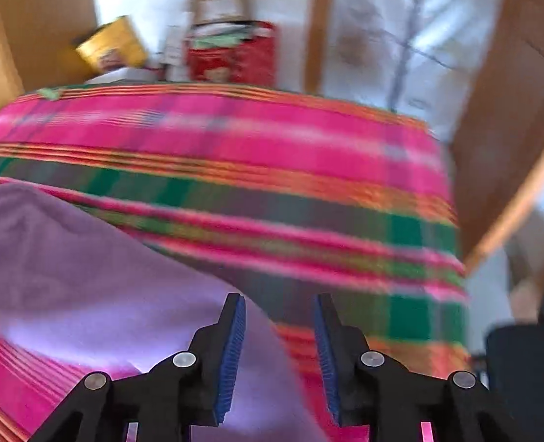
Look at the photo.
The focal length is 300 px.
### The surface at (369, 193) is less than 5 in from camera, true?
no

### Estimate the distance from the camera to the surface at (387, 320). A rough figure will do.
The surface at (387, 320) sits about 7 in away.

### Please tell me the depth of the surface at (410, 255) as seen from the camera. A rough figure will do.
It's about 8 in away.

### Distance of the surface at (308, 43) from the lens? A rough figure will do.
The depth is 40 in.

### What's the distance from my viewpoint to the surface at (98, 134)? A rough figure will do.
The depth is 12 in.

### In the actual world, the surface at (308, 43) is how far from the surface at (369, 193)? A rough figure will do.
Somewhere around 40 in.

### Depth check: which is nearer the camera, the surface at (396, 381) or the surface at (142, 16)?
The surface at (396, 381) is nearer.

